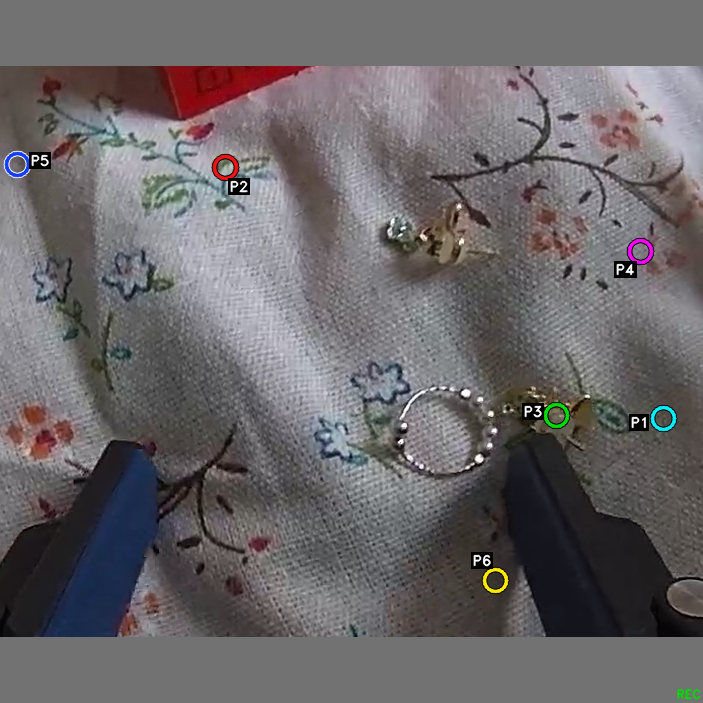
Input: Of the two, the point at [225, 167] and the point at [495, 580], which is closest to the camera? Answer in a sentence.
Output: The nearer to the camera, of the point at [225, 167] and the point at [495, 580], is the point at [495, 580].
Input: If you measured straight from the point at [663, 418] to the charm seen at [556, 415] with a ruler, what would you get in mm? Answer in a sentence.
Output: The real-world distance between the point at [663, 418] and the charm seen at [556, 415] is approximately 19 millimetres.
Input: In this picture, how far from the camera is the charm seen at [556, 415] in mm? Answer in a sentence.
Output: The camera sees the charm seen at [556, 415] at a depth of 121 millimetres.
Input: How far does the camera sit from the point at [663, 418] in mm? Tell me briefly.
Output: The camera depth at the point at [663, 418] is 118 millimetres.
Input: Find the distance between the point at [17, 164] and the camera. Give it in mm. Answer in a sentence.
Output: The point at [17, 164] has a depth from the camera of 138 millimetres.
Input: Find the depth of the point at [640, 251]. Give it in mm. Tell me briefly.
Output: The point at [640, 251] is at a depth of 131 millimetres.
